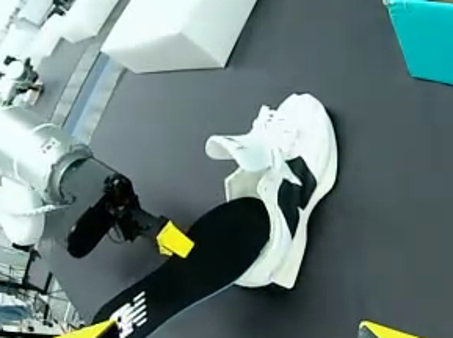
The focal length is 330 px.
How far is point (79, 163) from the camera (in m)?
0.392
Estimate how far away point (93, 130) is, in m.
0.966
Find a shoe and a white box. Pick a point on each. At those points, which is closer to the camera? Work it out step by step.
Shoe: pixel (287, 155), depth ≈ 42.2 cm
White box: pixel (187, 14), depth ≈ 55.2 cm
Depths: 42.2 < 55.2
Answer: shoe
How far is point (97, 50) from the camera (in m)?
1.228
